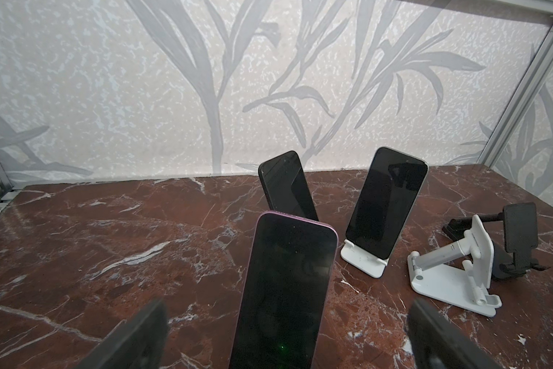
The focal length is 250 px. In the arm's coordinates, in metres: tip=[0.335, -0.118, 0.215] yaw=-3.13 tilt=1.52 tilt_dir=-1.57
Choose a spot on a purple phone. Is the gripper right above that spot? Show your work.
Purple phone: at (291, 266)
Spot straight below the gripper: below the picture
Error right in the picture ≈ 0.013 m
Error up in the picture ≈ 0.086 m
Picture right, in the arm's axes = (cos(yaw), sin(yaw)) = (cos(-3.13), sin(-3.13)) = (-1.000, -0.012)
Picture up, in the arm's axes = (-sin(yaw), cos(yaw)) = (0.012, -1.000)
Move = error right × picture right + error up × picture up = 0.013 × (-1.000, -0.012) + 0.086 × (0.012, -1.000) = (-0.012, -0.086) m
New position = tip + move = (0.335, -0.118) + (-0.012, -0.086) = (0.323, -0.204) m
Length of the move = √((-0.012)² + (-0.086)²) = 0.087 m
Lined up (within 0.02 m)? 0.087 ≥ 0.02, so no
